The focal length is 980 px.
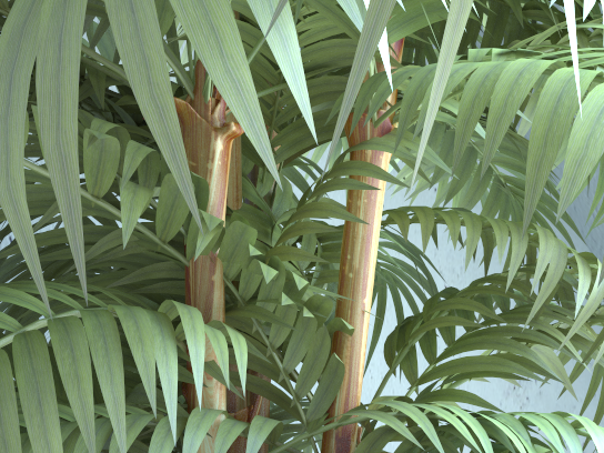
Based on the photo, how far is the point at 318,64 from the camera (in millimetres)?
663

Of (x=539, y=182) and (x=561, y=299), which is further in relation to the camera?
(x=561, y=299)

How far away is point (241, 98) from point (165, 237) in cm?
34

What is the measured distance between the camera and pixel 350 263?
0.65 m

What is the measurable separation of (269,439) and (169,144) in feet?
1.46

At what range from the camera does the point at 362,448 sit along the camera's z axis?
66 centimetres

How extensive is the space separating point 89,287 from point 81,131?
0.09 m

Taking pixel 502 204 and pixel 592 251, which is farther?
pixel 592 251

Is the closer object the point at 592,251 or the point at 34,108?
the point at 34,108

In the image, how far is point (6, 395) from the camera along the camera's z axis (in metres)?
0.44

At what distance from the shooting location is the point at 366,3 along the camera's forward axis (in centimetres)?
35

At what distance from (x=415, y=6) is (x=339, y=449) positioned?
0.29 m

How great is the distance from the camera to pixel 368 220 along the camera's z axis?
0.65m

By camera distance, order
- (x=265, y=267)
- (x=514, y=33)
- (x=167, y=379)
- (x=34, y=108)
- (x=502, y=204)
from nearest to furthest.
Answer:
(x=34, y=108)
(x=167, y=379)
(x=265, y=267)
(x=514, y=33)
(x=502, y=204)

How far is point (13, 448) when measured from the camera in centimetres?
43

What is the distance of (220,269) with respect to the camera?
615 millimetres

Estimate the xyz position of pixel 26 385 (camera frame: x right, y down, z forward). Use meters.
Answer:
(-0.13, 0.07, 0.46)

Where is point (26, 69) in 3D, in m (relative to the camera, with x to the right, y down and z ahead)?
(-0.07, -0.04, 0.26)

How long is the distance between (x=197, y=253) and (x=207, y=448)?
15 centimetres

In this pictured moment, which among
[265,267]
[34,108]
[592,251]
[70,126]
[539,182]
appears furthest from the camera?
[592,251]

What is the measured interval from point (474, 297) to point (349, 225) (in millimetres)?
196

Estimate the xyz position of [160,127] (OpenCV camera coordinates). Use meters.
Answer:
(-0.03, -0.02, 0.25)

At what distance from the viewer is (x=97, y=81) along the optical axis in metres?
0.62
